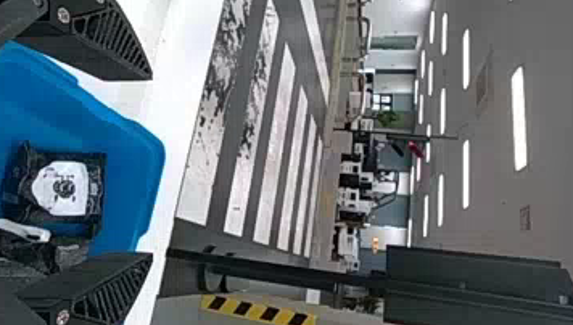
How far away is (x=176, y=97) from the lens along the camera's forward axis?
608mm

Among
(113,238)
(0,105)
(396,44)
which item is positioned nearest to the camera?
(0,105)

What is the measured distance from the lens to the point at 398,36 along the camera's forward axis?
9.834 metres

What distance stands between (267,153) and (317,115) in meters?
2.947

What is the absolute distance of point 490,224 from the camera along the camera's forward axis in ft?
16.360

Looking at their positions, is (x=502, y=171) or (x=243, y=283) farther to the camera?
(x=502, y=171)

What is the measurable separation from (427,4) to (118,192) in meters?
10.535

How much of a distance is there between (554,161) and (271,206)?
2823mm

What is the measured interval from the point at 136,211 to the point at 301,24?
4.637m

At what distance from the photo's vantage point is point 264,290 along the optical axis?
3.798 meters

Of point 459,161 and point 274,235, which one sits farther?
point 459,161

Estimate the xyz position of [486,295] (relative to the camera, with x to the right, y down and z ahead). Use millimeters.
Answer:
(792, 527, 1400)

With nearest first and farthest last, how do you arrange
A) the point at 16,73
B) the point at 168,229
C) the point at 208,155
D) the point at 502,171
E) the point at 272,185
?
the point at 16,73 < the point at 168,229 < the point at 208,155 < the point at 272,185 < the point at 502,171

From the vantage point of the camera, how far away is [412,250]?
1618 millimetres

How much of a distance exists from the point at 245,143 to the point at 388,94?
818.4 centimetres

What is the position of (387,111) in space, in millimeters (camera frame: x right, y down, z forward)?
(2879, -1460, 10165)

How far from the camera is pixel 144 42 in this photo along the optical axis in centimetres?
51.3

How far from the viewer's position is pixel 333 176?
7672 millimetres

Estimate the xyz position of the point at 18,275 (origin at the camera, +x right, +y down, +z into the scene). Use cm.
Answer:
(-21.5, 9.1, 27.0)

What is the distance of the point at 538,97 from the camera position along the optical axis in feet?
12.786

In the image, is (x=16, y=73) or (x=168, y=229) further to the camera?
(x=168, y=229)

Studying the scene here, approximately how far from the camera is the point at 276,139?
3861 millimetres

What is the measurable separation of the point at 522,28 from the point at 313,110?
300.7 centimetres
